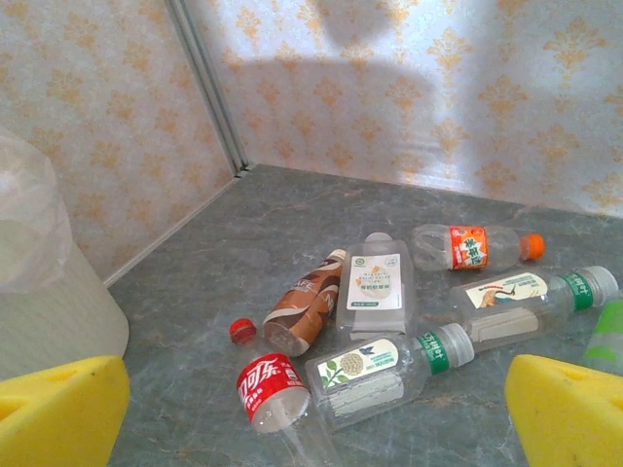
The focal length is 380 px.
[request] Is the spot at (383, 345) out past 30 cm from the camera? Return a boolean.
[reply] true
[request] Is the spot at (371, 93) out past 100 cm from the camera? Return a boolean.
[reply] false
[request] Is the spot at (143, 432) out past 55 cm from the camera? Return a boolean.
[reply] false
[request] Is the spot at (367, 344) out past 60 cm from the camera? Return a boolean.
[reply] false
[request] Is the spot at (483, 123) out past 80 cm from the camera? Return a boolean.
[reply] false
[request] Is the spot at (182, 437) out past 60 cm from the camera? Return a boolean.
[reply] false
